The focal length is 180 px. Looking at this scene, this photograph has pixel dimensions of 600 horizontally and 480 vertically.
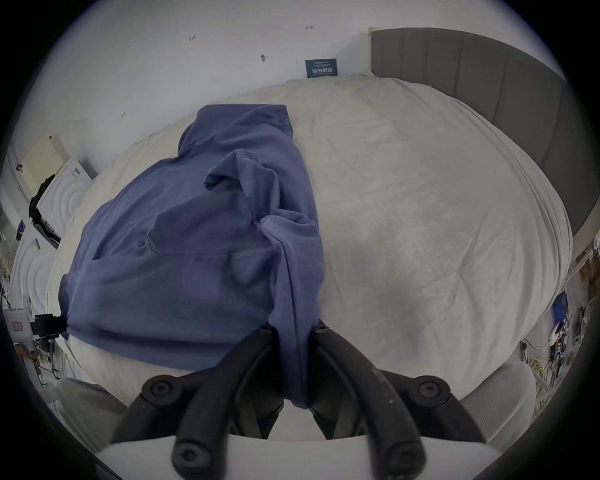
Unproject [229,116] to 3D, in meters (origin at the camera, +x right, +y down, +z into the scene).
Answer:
(-0.121, -0.213, 0.241)

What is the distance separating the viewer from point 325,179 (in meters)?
0.181

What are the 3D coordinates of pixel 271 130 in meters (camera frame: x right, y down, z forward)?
(-0.040, -0.154, 0.216)

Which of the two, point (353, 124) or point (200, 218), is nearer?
point (200, 218)

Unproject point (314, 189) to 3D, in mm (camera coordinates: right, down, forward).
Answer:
(14, -52, 176)

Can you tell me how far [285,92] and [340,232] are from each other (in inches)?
21.97

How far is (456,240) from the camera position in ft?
0.411

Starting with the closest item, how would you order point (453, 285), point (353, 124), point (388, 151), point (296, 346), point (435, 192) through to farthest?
point (296, 346) → point (453, 285) → point (435, 192) → point (388, 151) → point (353, 124)

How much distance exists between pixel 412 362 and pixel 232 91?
4.024ft

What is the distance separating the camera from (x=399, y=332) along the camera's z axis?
0.109 m

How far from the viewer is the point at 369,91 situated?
34.4 centimetres

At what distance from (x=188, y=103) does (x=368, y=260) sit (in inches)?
48.53

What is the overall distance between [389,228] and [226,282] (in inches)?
5.78

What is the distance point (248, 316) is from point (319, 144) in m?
0.221

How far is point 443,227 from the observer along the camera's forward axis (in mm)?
134

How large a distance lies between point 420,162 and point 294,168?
16.1cm

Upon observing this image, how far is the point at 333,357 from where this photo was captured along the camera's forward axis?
0.063 meters

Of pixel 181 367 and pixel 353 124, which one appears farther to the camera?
pixel 353 124

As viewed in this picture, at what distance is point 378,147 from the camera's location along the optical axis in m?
0.202

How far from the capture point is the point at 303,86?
0.462 m

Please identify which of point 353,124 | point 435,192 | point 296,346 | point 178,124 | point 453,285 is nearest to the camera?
point 296,346

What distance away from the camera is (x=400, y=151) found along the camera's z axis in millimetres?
193
